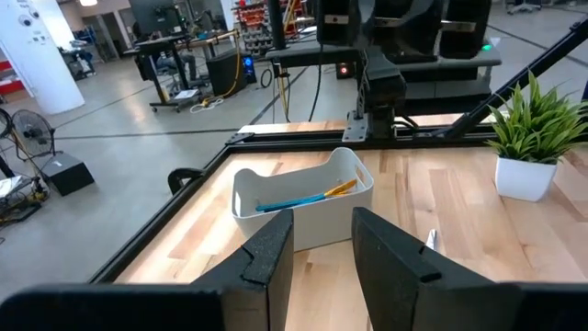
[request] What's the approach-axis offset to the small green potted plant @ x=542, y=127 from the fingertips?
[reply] Along the gripper's pointing direction, the small green potted plant @ x=542, y=127 lies ahead of the fingertips by 27.8 centimeters.
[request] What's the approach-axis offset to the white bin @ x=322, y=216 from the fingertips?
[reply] Along the gripper's pointing direction, the white bin @ x=322, y=216 lies ahead of the fingertips by 25.0 centimeters.
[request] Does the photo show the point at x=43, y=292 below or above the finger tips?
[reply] The point at x=43, y=292 appears below the finger tips in the photo.
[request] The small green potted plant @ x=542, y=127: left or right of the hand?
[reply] To line up with the small green potted plant @ x=542, y=127, the gripper must shift right.
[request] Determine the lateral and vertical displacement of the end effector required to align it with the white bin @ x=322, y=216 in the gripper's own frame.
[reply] To line the gripper up with the white bin @ x=322, y=216 in its own frame, it should move 2.2 centimeters right and 13.7 centimeters down.
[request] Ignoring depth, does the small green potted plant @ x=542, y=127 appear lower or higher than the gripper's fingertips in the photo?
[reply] In the photo, the small green potted plant @ x=542, y=127 appears higher than the gripper's fingertips.
